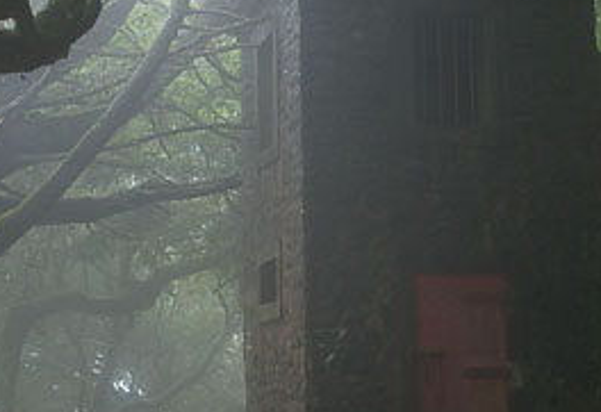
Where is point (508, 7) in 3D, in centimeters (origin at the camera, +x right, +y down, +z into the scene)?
(269, -256, 1661)

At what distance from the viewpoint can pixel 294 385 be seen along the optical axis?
16.0 m

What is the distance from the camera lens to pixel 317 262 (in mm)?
15703

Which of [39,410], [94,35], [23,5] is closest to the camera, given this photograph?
[23,5]

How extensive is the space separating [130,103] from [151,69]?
2.34ft

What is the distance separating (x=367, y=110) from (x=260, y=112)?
264 cm

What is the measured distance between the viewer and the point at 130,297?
3119 cm

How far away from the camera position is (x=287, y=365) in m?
16.4

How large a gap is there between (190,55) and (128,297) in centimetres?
1116

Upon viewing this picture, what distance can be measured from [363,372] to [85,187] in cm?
1471

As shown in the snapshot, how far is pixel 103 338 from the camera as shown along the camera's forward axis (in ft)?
120

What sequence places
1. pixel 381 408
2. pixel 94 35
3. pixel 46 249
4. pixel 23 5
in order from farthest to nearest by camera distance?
pixel 46 249 > pixel 94 35 > pixel 381 408 > pixel 23 5

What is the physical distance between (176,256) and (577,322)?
58.7 feet

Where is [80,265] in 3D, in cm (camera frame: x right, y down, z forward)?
(-582, 157, 3462)

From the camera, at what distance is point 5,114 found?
21.2m

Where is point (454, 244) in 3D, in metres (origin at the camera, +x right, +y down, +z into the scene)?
(1.92, 0.48, 16.11)

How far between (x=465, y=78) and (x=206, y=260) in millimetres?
13680

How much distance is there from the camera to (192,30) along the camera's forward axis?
2201 centimetres

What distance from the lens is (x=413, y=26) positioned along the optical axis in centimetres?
1661

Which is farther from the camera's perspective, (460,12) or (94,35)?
(94,35)

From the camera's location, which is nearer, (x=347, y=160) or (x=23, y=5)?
(x=23, y=5)

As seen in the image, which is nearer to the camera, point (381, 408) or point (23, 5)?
point (23, 5)

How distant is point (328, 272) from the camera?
51.6 ft
